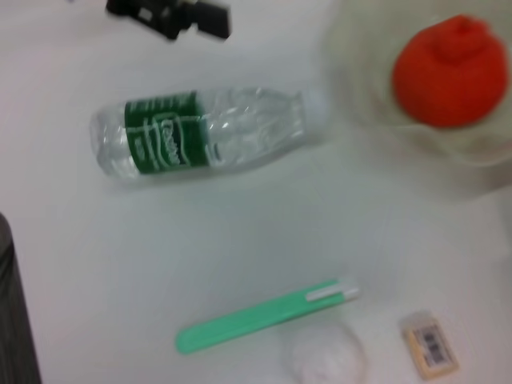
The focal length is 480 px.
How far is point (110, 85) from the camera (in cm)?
44.4
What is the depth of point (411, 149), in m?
0.377
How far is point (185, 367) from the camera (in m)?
0.315
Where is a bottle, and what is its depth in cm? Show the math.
Pixel: (218, 128)
Opposite edges: (92, 141), (326, 118)
Apparent span = √((326 - 92)² + (141 - 118)²) = 235 px
True span ≈ 18.5 cm
Depth = focal length × true span / apparent span = 480 × 18.5 / 235 = 37.8 cm
